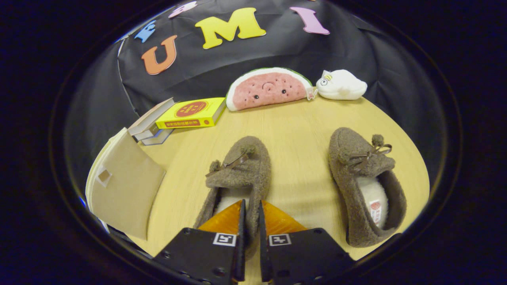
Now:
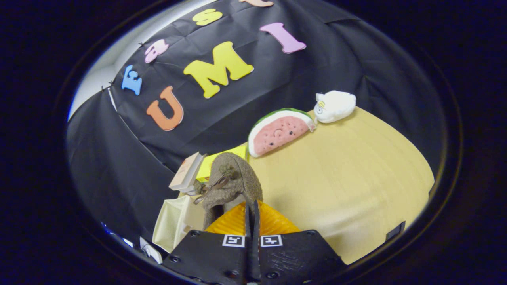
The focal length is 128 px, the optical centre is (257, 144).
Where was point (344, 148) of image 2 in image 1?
[344, 125]
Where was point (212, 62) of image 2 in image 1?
[227, 20]
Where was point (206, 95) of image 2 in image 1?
[205, 46]
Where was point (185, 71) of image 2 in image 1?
[197, 24]
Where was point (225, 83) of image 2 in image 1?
[230, 39]
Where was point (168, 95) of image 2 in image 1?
[169, 43]
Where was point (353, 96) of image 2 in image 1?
[364, 83]
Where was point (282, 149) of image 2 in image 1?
[267, 108]
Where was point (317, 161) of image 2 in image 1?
[308, 129]
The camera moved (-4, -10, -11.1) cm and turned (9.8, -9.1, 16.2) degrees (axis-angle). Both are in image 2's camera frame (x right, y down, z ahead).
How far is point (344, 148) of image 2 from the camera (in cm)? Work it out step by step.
Same point in image 1: (344, 125)
Lens distortion: too large to triangulate
Estimated depth ≈ 36.8 cm
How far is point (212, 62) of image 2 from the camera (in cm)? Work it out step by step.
Same point in image 1: (227, 20)
Lens distortion: too large to triangulate
Estimated depth ≈ 57.4 cm
